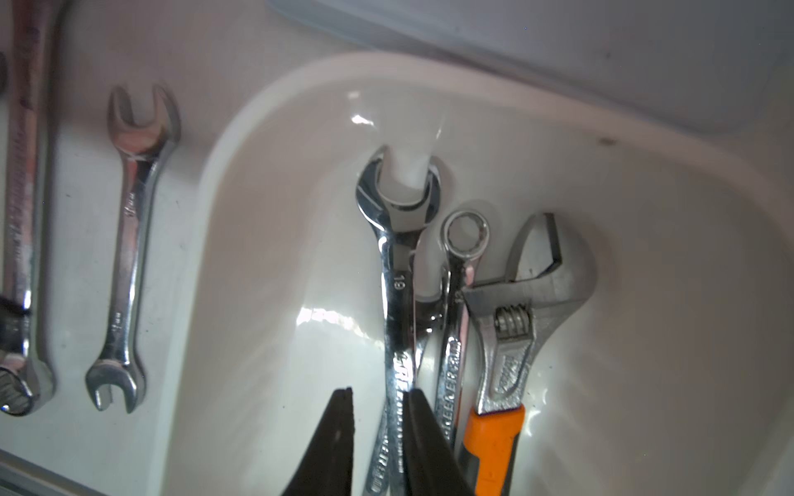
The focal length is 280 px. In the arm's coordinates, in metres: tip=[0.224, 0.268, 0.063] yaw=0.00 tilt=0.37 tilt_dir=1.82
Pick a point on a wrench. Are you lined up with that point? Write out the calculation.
Wrench: at (144, 145)
Where the gripper would land: (397, 343)
Offset right in the image ≈ -0.137 m
Offset up in the image ≈ 0.094 m
Image right, in the arm's axes = (cos(yaw), sin(yaw)) = (cos(0.00), sin(0.00)) = (1.000, 0.000)
Image up, in the arm's axes = (-sin(yaw), cos(yaw)) = (0.000, 1.000)
Move = offset right × image right + offset up × image up = -0.137 × (1.000, 0.000) + 0.094 × (0.000, 1.000) = (-0.137, 0.094) m
Goal = tip + move = (0.224, 0.268) + (-0.137, 0.094) = (0.087, 0.362) m
Length of the move = √((-0.137)² + 0.094²) = 0.166 m
Lined up (within 0.02 m)? 0.166 ≥ 0.02, so no
